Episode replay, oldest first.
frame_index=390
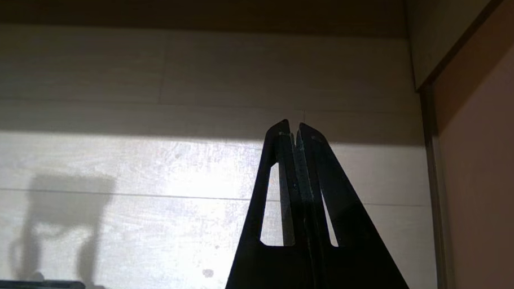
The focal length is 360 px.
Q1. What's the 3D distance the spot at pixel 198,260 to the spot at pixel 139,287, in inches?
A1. 4.4 in.

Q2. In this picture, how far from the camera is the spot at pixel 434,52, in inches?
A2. 27.4 in.

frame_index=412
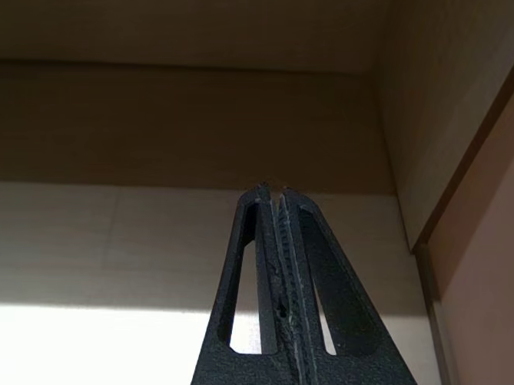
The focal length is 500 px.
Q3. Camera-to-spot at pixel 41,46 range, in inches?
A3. 45.7 in.

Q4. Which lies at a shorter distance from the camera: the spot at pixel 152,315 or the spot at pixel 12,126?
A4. The spot at pixel 152,315.

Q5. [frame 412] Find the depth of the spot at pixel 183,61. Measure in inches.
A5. 47.0 in.

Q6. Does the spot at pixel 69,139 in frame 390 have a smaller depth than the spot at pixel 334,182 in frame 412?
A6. Yes.

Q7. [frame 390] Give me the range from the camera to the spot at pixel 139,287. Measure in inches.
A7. 25.6 in.

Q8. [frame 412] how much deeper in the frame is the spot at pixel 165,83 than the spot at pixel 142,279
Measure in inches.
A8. 12.7 in.

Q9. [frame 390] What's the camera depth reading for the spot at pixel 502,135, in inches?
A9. 20.1 in.

